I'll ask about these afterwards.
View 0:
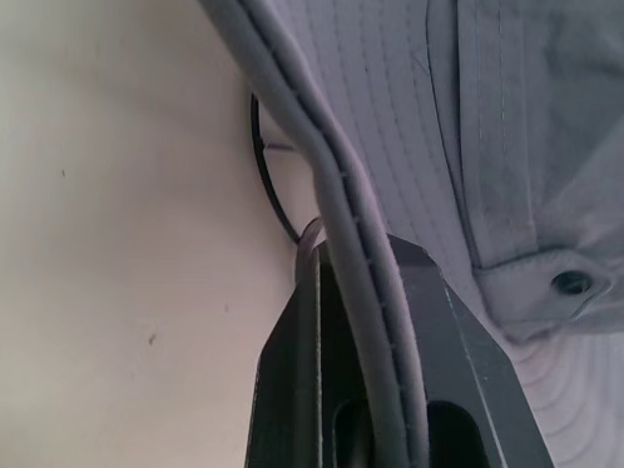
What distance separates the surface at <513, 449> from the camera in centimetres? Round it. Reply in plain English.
The surface at <513, 449> sits about 6 centimeters away.
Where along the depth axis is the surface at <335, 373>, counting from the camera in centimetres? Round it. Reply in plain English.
It's 6 centimeters away.
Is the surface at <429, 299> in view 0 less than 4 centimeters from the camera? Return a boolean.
False
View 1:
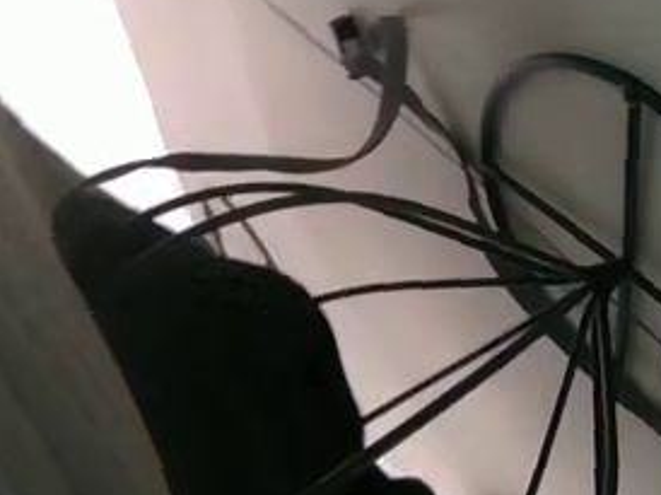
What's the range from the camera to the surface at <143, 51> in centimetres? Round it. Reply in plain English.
About 61 centimeters from the camera.
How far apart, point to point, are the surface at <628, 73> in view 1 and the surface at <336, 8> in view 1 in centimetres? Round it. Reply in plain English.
15 centimeters or so.
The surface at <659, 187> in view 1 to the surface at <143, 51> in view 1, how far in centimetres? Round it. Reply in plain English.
About 45 centimeters.
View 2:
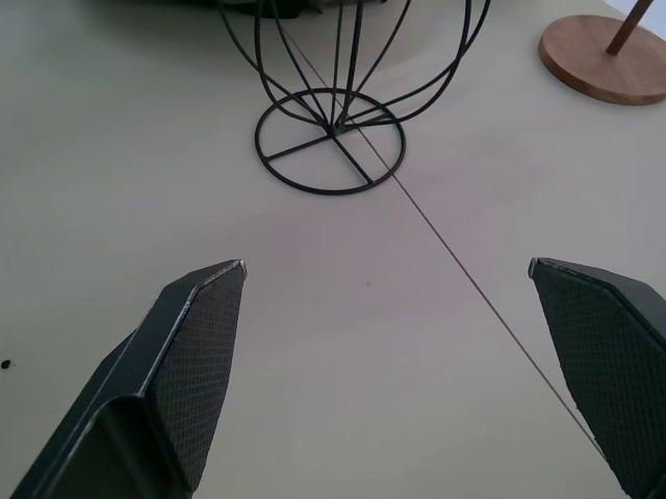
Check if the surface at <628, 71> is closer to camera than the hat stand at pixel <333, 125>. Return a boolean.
False
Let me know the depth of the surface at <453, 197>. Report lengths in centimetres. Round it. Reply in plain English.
About 31 centimeters.
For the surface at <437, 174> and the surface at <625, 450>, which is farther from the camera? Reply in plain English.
The surface at <437, 174> is further.
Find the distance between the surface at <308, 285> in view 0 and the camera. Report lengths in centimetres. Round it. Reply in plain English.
It's 7 centimeters away.
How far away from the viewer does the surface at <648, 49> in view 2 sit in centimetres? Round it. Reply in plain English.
Maybe 43 centimeters.
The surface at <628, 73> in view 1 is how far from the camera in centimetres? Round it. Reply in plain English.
Roughly 22 centimeters.
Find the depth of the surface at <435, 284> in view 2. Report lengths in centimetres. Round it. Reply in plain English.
26 centimeters from the camera.
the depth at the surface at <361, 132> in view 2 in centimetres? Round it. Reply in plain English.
About 34 centimeters from the camera.
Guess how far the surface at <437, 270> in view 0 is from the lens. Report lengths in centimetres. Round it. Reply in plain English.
Maybe 7 centimeters.
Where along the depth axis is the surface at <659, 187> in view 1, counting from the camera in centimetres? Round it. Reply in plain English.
23 centimeters from the camera.
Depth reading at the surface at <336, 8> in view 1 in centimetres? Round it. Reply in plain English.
34 centimeters or so.
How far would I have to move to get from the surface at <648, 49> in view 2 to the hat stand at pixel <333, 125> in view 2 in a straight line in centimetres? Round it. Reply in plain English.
Around 36 centimeters.
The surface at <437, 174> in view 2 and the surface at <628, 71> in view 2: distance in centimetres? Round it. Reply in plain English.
It comes to 26 centimeters.
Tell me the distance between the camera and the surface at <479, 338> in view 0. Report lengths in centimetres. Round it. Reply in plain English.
7 centimeters from the camera.
